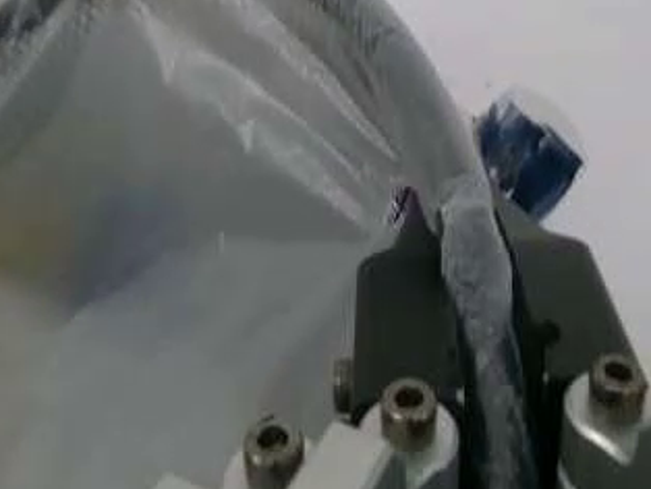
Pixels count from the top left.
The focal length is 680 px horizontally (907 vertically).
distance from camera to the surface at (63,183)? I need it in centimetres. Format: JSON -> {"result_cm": 19.5}
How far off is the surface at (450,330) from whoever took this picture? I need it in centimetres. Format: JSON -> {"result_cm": 9.8}
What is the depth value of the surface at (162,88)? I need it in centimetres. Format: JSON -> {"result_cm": 17.8}
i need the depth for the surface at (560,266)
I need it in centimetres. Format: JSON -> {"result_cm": 10.3}
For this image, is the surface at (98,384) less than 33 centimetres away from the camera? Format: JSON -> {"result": true}
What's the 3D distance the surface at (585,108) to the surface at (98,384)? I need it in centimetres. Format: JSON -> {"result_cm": 25.1}
